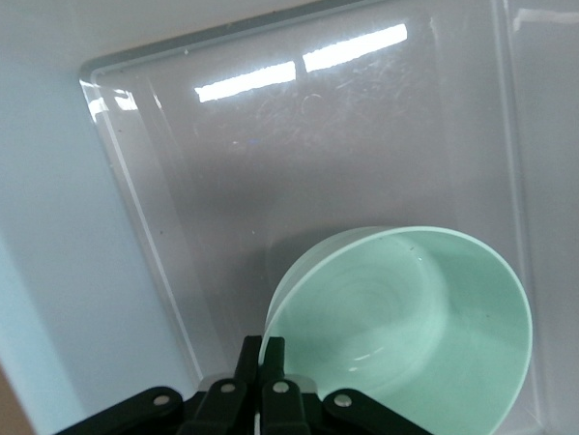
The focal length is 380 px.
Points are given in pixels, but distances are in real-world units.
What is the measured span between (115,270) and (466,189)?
0.195 m

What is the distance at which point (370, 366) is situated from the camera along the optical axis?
0.195 meters

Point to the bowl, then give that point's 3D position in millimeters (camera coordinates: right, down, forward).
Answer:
(410, 329), at (63, 58, 194)

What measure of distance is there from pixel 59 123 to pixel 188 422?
0.497 feet

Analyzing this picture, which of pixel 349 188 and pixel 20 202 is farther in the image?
pixel 349 188

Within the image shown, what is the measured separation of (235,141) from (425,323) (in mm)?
136

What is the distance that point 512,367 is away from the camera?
155 millimetres

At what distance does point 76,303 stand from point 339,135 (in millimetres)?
155

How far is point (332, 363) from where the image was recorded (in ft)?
0.638

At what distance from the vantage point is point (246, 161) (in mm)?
199

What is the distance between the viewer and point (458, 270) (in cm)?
17.4

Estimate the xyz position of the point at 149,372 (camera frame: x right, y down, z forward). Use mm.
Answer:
(-76, 84, 201)

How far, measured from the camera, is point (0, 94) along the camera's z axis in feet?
0.522

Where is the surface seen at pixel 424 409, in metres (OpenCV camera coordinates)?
(0.063, 0.089, 0.173)

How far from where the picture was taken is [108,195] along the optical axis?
0.629 feet

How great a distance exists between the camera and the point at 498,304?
16.2cm
